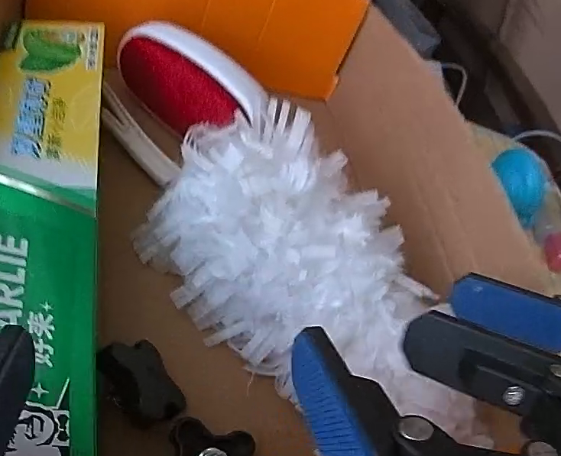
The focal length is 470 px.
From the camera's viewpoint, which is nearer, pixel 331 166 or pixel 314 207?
pixel 314 207

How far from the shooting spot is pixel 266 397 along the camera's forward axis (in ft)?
0.698

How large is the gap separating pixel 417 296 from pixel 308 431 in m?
0.081

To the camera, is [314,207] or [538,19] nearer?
[314,207]

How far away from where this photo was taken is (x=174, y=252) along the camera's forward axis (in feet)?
0.689

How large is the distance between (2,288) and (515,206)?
1.338ft

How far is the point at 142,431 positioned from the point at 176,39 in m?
0.205

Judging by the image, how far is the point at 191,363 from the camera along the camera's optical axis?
206 mm

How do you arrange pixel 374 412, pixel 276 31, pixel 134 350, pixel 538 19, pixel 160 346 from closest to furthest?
pixel 374 412
pixel 134 350
pixel 160 346
pixel 276 31
pixel 538 19

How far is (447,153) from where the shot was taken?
0.266 metres

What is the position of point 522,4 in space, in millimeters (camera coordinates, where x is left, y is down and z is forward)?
(-603, -497, 917)

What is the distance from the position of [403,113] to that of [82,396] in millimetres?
252

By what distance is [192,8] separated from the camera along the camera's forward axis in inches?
10.93

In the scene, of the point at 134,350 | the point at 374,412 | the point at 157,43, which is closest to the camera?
the point at 374,412

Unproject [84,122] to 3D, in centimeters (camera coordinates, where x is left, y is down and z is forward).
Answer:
(8.5, -4.7, 19.0)

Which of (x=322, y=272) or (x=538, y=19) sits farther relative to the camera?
(x=538, y=19)

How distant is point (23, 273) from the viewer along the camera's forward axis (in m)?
0.147

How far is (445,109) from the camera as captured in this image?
26.8cm

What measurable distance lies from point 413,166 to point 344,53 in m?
0.107

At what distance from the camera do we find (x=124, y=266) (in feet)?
0.710

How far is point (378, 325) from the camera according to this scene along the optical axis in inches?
7.36

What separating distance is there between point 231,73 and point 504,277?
181 millimetres

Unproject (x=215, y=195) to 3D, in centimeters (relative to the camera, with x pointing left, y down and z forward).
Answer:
(2.7, -1.4, 19.4)
